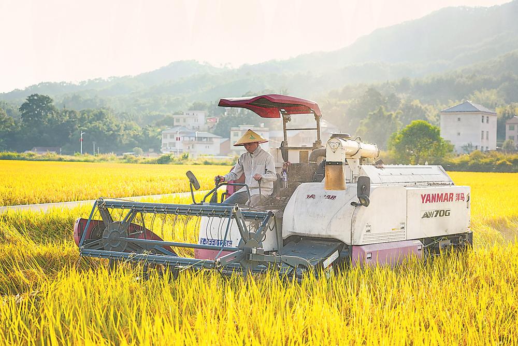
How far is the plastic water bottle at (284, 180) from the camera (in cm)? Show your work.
Opposite edges: (283, 169), (285, 188)
Actual size: about 26.8 cm
Size in pixels = sqrt((285 - 283)^2 + (188 - 169)^2) = 19 px
Focal length: about 600 px
Depth = focal length * actual size / size in pixels = 600 * 26.8 / 19 = 846.3 cm
